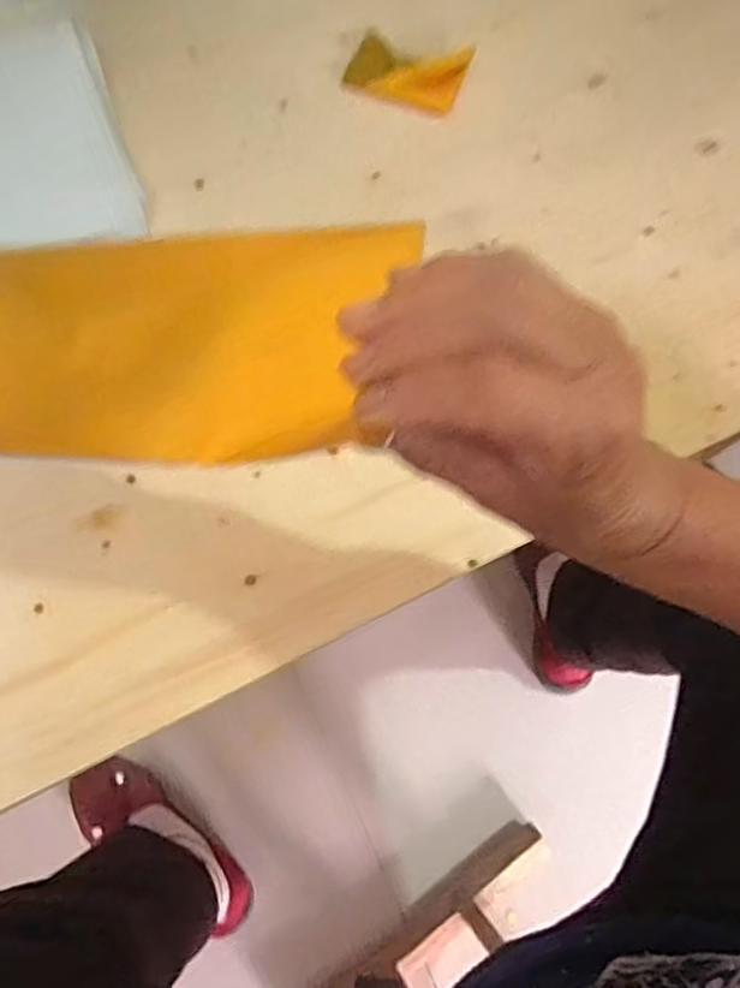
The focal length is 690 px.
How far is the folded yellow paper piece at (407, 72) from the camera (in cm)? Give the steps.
Edge pixels: (353, 53), (462, 84)
Real span ≈ 9.8 cm
Span in the image = √((462 − 353)² + (84 − 53)²) = 113 px
Distance = focal length × real span ÷ span in the image = 690 × 9.8 ÷ 113 = 59.8 cm
